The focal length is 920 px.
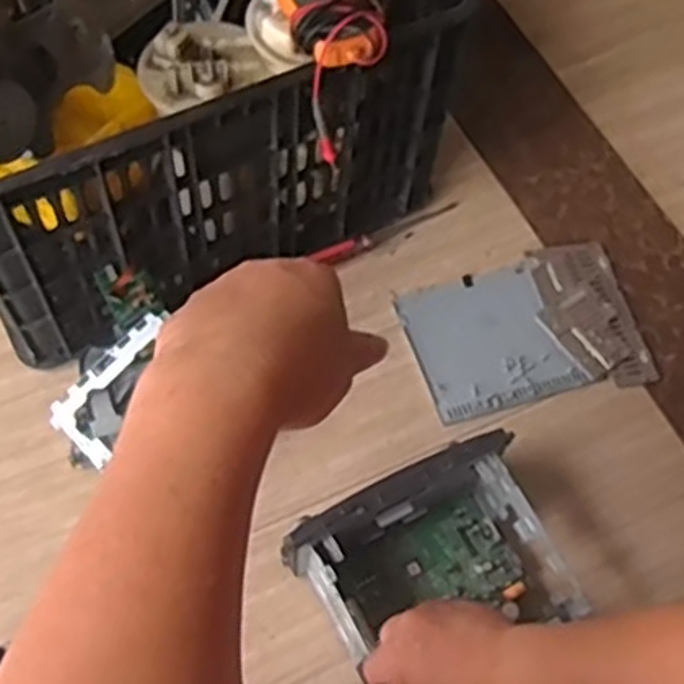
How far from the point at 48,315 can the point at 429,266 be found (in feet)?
1.334

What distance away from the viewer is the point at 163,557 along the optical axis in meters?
0.293

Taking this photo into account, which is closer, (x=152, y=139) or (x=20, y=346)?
(x=152, y=139)

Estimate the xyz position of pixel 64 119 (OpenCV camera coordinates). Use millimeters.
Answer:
(-311, -249, 1034)

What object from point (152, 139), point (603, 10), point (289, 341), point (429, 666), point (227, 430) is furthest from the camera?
point (603, 10)

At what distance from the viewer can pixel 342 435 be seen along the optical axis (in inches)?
36.05

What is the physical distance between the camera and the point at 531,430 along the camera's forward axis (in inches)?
36.63

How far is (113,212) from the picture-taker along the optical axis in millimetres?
802

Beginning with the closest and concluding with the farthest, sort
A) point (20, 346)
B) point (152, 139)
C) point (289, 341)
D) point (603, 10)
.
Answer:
1. point (289, 341)
2. point (152, 139)
3. point (20, 346)
4. point (603, 10)

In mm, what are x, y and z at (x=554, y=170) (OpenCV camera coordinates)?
(249, -201, 1094)

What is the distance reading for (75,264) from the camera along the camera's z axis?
84.1 cm

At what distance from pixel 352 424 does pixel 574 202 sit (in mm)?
381

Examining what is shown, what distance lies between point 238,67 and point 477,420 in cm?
41.1

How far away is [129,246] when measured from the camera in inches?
33.42

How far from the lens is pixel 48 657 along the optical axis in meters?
0.273

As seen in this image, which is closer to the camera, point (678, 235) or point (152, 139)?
point (152, 139)

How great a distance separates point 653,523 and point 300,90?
0.523m

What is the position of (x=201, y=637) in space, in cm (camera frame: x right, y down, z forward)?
(-4.4, 9.3, 28.6)

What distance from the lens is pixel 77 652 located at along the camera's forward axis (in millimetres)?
273

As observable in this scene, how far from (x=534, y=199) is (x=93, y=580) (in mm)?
870

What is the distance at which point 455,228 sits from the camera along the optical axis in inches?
41.24

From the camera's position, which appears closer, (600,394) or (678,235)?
(600,394)

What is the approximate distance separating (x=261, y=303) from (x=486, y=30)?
0.917 m
